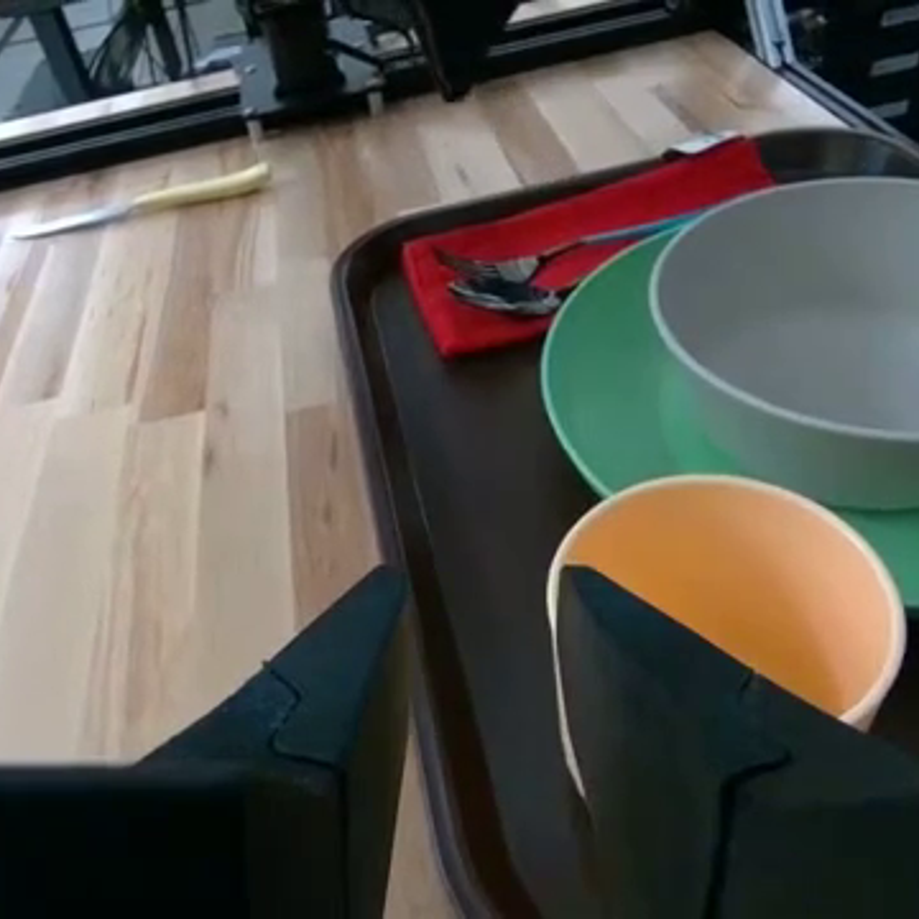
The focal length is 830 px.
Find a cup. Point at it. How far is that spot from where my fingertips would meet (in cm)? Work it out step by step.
Where the fingertips would meet: at (495, 610), depth ≈ 11.0 cm
Cup: at (723, 547), depth ≈ 24.9 cm
Ahead = object depth - fingertip depth = 24.9 - 11.0 = 13.9 cm
Right of the fingertips ≈ 8.2 cm
Down from the fingertips ≈ 0.6 cm
Straight-line distance = √(ahead² + right² + down²) = √(13.9² + 8.2² + 0.6²) = 16.1 cm
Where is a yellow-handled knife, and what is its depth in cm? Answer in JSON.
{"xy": [246, 179], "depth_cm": 64.6}
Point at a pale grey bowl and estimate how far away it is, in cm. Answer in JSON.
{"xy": [904, 322], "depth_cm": 37.9}
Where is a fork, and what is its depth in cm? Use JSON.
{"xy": [519, 269], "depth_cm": 48.9}
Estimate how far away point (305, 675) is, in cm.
7.4
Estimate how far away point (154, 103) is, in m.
0.79
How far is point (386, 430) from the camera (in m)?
0.41
